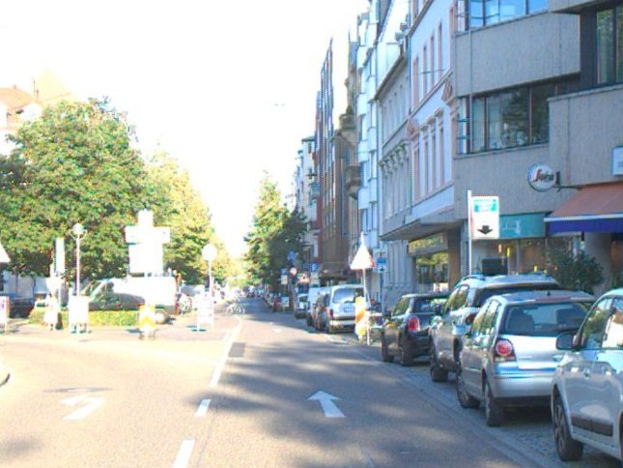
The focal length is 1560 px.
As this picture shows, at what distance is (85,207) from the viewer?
70.3 metres

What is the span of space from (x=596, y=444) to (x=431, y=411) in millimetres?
7408

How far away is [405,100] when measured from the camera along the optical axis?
7384cm

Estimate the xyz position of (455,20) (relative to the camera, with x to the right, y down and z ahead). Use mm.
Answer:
(5119, -7222, 55812)

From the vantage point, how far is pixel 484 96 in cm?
5157

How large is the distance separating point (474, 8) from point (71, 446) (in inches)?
1528

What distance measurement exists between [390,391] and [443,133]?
3490cm

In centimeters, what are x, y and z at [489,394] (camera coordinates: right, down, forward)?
(209, 180, 1827)

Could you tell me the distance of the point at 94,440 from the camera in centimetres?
1682

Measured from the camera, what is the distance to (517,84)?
49.8 m

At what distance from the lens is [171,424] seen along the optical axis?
1857cm

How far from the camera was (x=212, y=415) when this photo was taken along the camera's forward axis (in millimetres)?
20135

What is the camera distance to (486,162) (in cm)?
5133

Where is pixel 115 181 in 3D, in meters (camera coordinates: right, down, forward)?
(-9.01, -2.30, 71.48)

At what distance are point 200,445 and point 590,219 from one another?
19.2m

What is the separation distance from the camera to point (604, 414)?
1283cm

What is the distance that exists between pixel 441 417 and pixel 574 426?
18.9ft

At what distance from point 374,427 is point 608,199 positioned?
17.6m
